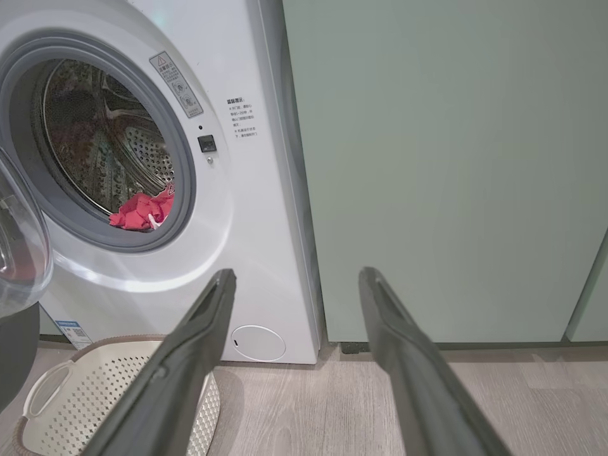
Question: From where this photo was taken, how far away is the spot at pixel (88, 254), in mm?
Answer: 598 millimeters.

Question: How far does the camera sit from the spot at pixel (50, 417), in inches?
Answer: 19.9 inches.

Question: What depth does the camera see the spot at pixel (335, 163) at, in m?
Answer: 0.443 meters.

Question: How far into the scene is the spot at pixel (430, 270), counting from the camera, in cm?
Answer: 50.8 centimeters.

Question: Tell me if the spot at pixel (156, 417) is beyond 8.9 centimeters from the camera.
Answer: No.

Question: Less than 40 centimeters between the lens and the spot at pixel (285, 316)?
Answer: No.

